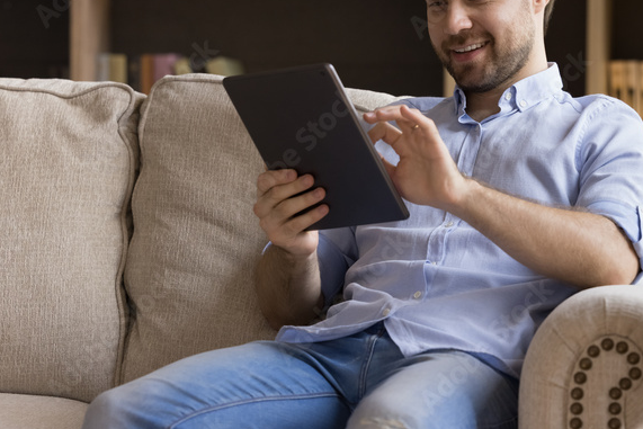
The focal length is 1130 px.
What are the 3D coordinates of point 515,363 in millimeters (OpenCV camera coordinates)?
(255, 196, 1483)

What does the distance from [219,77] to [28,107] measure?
337mm

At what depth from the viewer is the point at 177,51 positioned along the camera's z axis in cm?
319

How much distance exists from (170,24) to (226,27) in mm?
161

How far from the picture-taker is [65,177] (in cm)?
195

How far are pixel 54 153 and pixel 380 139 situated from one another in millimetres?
713

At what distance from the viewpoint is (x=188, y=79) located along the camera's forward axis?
1999mm

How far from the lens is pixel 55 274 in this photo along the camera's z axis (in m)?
1.90

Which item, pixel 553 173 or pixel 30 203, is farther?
pixel 30 203

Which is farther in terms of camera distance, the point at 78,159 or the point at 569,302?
the point at 78,159

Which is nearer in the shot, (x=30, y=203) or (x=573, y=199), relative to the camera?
(x=573, y=199)

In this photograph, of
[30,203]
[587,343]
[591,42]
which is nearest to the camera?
[587,343]

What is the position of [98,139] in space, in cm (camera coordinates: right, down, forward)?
(-39, -13, 198)

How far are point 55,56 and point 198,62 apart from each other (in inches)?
16.8

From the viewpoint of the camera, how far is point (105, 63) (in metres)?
3.01

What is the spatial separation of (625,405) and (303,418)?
422 millimetres

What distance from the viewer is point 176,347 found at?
1852 millimetres

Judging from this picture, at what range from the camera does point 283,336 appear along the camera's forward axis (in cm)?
163

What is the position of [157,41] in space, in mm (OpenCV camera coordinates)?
(-462, -489, 3191)

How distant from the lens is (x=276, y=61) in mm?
3143

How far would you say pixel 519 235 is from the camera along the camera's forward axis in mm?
1423

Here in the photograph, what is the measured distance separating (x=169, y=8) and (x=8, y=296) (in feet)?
4.84

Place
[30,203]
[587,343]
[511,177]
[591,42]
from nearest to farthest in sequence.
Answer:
[587,343], [511,177], [30,203], [591,42]
